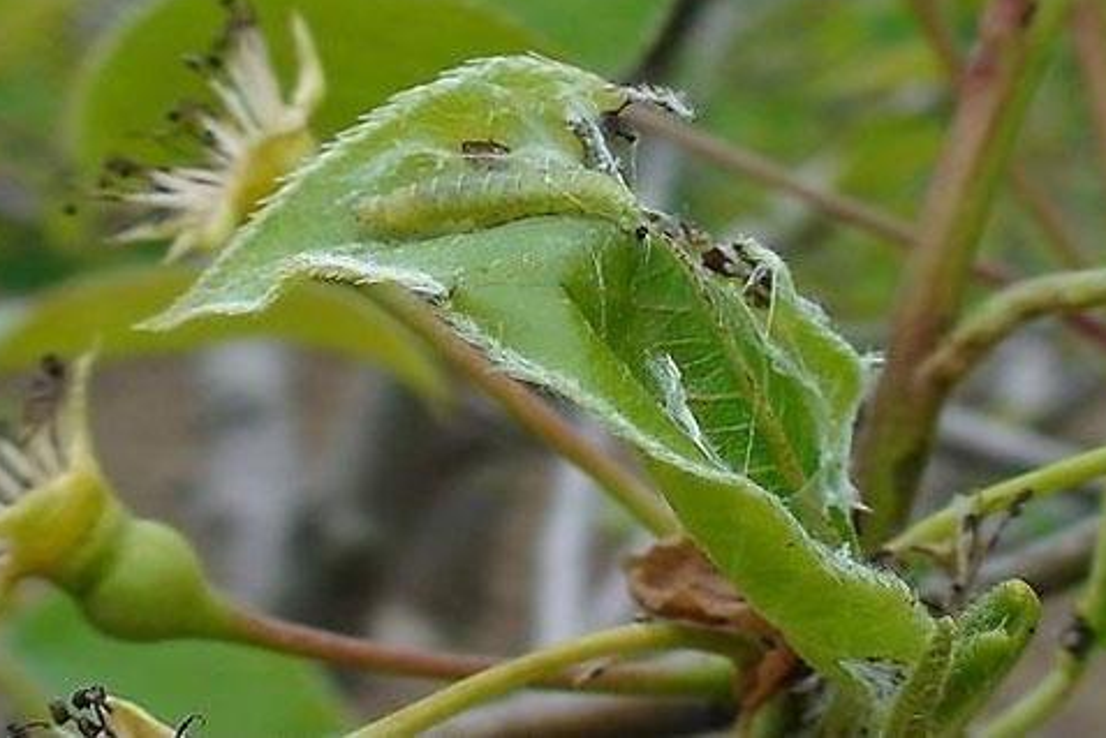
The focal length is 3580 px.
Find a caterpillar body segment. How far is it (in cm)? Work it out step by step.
Position in the image: (496, 202)
Opposite edges: (355, 213), (630, 193)
Apparent size = sqrt((630 - 355)^2 + (213 - 193)^2) = 276 px
Real size: about 1.0 cm
Depth = focal length * real size / apparent size = 3580 * 1.0 / 276 = 13.0 cm
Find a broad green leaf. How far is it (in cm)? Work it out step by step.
Position in the image: (612, 336)
Opposite edges: (355, 128), (931, 621)
Apparent size = sqrt((931 - 355)^2 + (621 - 128)^2) = 758 px
Real size: about 2.9 cm
Depth = focal length * real size / apparent size = 3580 * 2.9 / 758 = 13.7 cm
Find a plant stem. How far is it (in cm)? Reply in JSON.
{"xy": [949, 239], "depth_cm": 18.0}
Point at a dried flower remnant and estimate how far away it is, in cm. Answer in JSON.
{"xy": [59, 530], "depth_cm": 17.4}
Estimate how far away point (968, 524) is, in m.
0.159
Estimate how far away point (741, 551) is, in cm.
13.9
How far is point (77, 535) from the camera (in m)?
0.175
